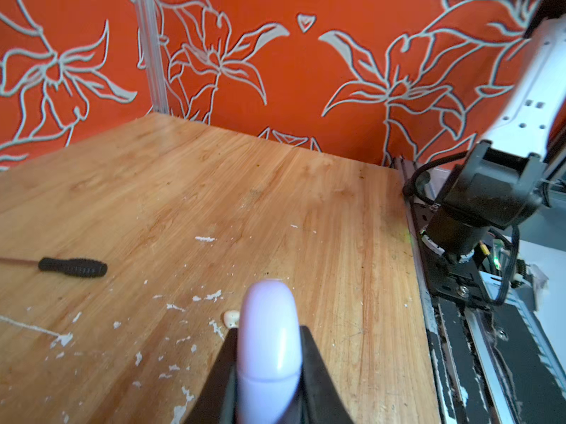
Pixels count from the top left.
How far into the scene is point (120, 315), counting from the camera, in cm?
24.4
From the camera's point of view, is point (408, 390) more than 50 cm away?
nope
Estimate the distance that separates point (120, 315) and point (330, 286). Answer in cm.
24.2
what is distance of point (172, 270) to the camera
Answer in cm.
29.4
